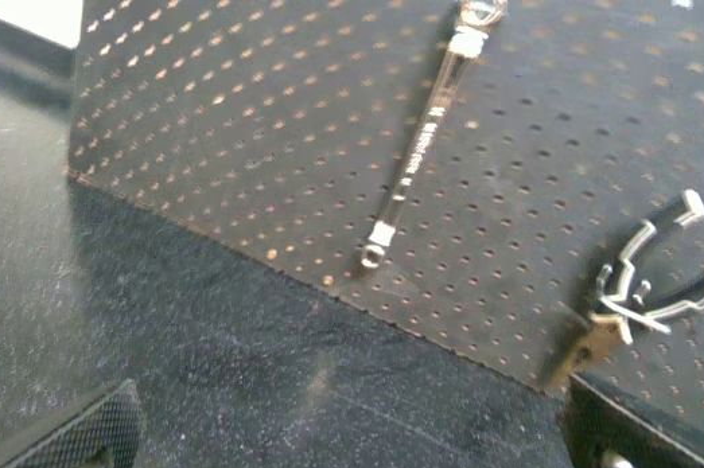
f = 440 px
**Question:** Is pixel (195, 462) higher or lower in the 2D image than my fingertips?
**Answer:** lower

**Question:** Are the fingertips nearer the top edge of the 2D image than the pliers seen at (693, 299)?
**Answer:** no

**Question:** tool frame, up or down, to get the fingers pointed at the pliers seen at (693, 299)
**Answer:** down

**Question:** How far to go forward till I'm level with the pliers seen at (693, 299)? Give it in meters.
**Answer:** 0.161 m

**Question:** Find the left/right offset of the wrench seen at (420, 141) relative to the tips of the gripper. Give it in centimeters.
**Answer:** right 4.0 cm

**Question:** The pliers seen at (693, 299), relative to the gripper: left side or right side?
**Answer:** right

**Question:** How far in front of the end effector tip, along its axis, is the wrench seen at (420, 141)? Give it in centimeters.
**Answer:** 24.0 cm

